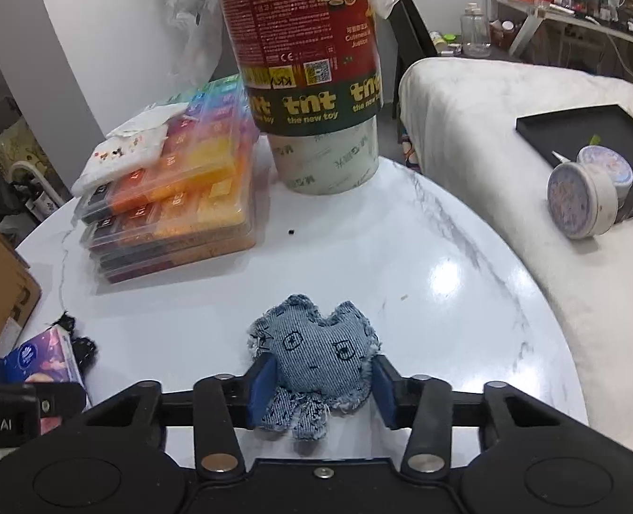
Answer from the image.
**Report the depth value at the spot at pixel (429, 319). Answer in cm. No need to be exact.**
About 18 centimeters

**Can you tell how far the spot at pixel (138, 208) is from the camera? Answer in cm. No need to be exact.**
About 22 centimeters

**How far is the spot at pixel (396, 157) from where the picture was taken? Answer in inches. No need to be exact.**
About 57 inches

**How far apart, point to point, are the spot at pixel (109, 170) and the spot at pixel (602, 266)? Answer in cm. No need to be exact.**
About 68 centimeters

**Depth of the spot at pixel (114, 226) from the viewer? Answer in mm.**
About 214 millimeters

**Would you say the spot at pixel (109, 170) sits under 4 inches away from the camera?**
No

